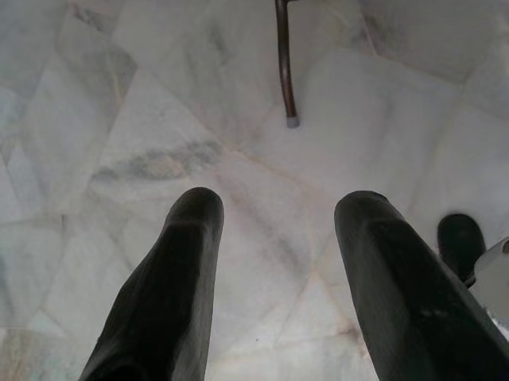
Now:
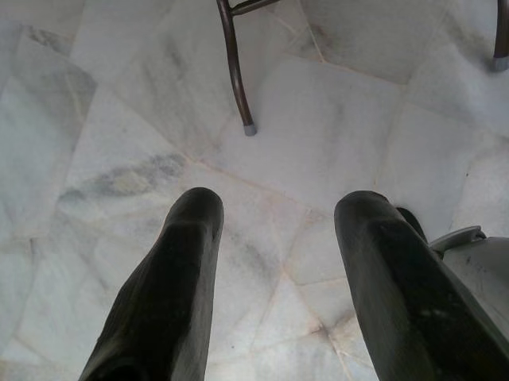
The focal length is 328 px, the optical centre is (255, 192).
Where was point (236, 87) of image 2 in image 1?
[284, 77]
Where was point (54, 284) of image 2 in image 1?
[82, 261]
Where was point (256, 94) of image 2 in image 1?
[301, 84]
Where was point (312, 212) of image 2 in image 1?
hidden
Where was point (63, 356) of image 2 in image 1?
[86, 333]
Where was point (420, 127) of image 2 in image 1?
[475, 130]
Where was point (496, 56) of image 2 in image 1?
out of view
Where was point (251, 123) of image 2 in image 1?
[295, 114]
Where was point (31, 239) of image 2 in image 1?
[62, 215]
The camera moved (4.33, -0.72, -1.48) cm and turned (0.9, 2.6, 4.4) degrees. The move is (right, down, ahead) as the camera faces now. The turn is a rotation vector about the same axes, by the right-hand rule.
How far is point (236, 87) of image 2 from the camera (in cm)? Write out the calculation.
Same point in image 1: (284, 77)
Lens distortion: small
Corrected for the turn = (284, 77) rotated by (-0.9, -2.6, -4.4) degrees = (260, 82)
Shift in x = 260 - 236 = 24 px
Pixels from centre = 260 - 255 = 5 px
Depth = (focal length * move right - pixels from centre * move ahead) / shift = (328 * 4.33 - 5 * (-1.48)) / 24 = (1420.24 - (-7.4)) / 24 = 1427.64 / 24 = 59.5 cm
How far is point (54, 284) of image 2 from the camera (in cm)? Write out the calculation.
Same point in image 1: (82, 261)
Lens distortion: small
Corrected for the turn = (82, 261) rotated by (-0.9, -2.6, -4.4) degrees = (68, 282)
Shift in x = 68 - 54 = 14 px
Pixels from centre = 68 - 255 = -187 px
Depth = (focal length * move right - pixels from centre * move ahead) / shift = (328 * 4.33 - (-187) * (-1.48)) / 14 = (1420.24 - 276.76) / 14 = 1143.48 / 14 = 81.7 cm
